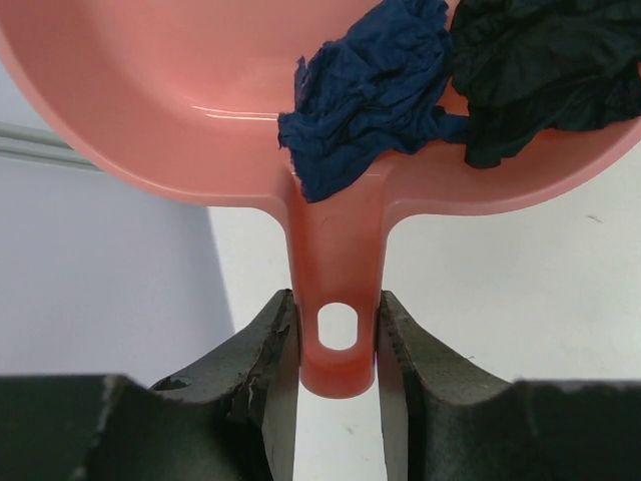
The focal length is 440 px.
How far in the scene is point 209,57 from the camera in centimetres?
11.2

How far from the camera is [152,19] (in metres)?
0.108

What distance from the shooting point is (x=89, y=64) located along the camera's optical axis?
10.3 centimetres

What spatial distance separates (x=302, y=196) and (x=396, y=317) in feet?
0.126

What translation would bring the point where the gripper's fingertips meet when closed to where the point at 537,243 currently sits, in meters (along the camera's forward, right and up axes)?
(0.261, 0.204, 0.018)

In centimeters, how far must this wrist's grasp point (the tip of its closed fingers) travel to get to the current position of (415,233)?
35.7

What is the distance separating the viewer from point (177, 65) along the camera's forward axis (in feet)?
0.370

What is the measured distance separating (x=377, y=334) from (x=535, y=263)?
346mm

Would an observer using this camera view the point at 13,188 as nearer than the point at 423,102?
No

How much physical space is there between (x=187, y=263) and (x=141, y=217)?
96 mm

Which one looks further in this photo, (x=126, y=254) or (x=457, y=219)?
(x=126, y=254)

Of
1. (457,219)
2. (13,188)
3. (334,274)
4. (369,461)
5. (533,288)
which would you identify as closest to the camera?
(334,274)

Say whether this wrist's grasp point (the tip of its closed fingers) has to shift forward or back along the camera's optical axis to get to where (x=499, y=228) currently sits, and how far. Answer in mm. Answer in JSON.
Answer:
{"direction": "forward", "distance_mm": 284}

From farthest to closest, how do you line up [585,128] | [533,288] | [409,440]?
1. [533,288]
2. [585,128]
3. [409,440]

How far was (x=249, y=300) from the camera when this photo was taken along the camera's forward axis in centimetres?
65.1

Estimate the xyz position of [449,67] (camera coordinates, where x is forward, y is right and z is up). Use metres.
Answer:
(0.097, 0.029, 0.039)

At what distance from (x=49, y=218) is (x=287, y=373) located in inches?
23.64

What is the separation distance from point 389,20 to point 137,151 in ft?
0.212

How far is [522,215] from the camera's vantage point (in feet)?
1.376

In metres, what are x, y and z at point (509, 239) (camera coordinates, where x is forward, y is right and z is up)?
(0.426, 0.190, 0.000)

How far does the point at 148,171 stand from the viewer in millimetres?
104

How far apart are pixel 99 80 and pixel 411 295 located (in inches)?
16.91

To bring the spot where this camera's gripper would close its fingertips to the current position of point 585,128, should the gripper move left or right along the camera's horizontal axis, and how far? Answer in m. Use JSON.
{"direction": "right", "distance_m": 0.052}

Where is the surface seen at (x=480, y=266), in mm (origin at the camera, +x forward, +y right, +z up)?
(444, 167, -27)

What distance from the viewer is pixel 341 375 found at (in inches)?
5.36

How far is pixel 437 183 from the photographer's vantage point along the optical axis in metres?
0.104

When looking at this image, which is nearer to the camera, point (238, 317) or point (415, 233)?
point (415, 233)
